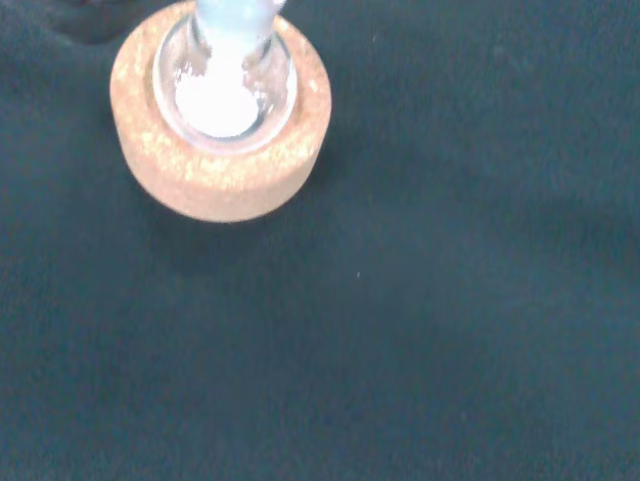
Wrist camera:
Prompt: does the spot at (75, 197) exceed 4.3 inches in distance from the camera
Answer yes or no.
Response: Yes

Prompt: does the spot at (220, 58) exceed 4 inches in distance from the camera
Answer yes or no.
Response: Yes

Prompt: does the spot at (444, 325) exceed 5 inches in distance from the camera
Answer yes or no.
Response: Yes

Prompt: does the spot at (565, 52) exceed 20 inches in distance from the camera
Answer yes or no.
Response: No

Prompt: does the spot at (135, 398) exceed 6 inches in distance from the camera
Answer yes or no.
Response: Yes

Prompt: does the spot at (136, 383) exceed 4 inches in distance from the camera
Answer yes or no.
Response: Yes

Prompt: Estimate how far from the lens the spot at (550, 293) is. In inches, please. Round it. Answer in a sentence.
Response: Looking through the camera, the spot at (550, 293) is about 10 inches away.

